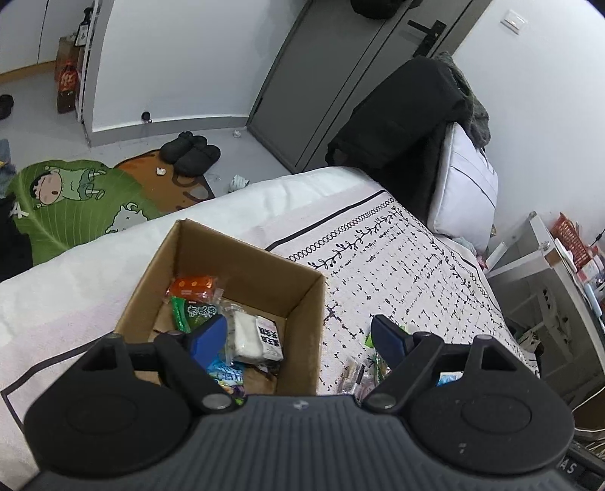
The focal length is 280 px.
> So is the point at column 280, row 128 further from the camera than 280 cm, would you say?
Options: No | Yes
No
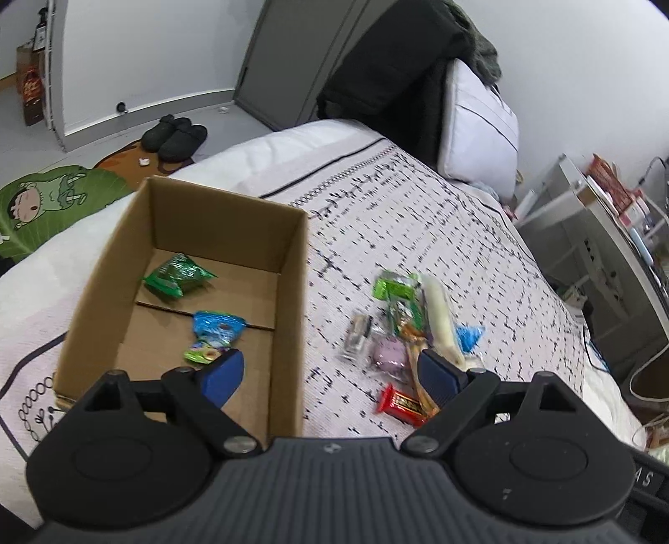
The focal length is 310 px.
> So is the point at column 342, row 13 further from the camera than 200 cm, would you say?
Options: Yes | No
No
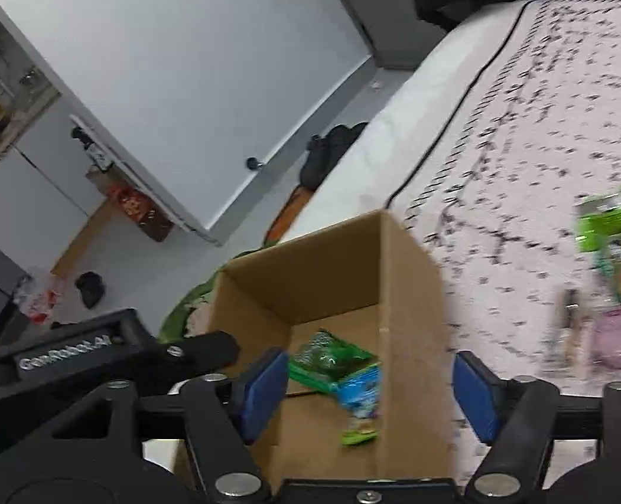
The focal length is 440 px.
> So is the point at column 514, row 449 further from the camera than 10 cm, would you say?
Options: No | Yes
No
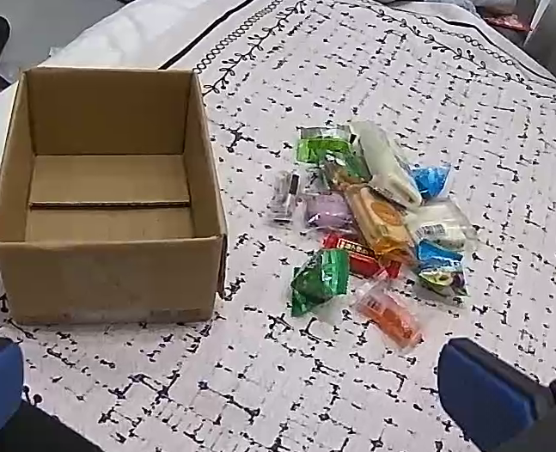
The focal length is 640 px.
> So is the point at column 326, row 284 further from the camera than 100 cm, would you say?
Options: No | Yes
No
